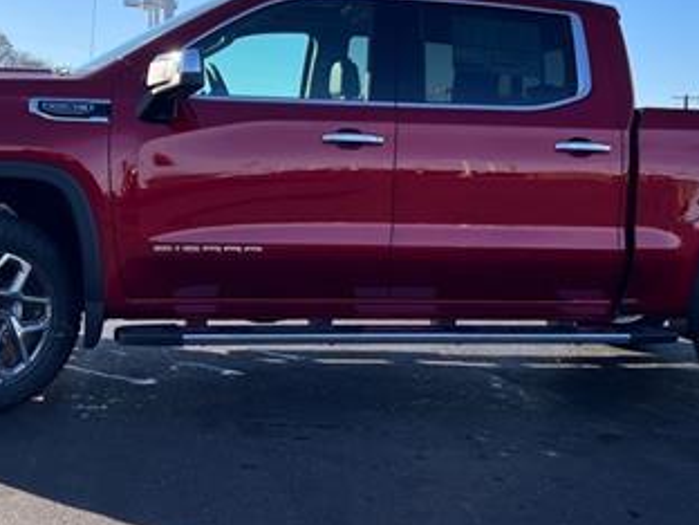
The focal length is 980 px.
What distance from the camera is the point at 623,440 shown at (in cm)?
465

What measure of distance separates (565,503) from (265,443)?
1351 mm

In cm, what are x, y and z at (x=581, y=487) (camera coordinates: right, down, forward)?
(94, 90, 402)

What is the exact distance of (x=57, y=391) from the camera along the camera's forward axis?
204 inches

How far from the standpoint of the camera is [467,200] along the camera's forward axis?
4.70 metres

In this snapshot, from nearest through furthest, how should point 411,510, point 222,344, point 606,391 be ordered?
point 411,510 → point 222,344 → point 606,391

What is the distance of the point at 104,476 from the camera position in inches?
158

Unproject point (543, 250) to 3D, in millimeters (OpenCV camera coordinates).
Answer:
(948, -62, 4793)

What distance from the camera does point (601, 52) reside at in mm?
4950

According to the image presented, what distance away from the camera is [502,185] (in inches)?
186

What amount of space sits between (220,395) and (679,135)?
270 centimetres

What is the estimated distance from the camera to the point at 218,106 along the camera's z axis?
451 centimetres

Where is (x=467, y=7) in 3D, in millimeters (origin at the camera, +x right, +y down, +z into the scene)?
(595, -1285, 4879)

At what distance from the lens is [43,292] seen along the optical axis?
4552 millimetres

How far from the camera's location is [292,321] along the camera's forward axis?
16.7 ft

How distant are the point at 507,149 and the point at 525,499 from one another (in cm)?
167

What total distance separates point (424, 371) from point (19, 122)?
273 cm

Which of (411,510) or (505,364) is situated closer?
(411,510)

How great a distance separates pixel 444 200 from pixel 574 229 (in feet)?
2.22

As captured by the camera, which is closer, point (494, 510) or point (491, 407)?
point (494, 510)

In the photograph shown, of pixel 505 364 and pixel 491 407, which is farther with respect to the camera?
pixel 505 364

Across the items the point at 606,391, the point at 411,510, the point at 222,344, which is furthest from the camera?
the point at 606,391

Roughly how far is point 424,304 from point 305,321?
628mm
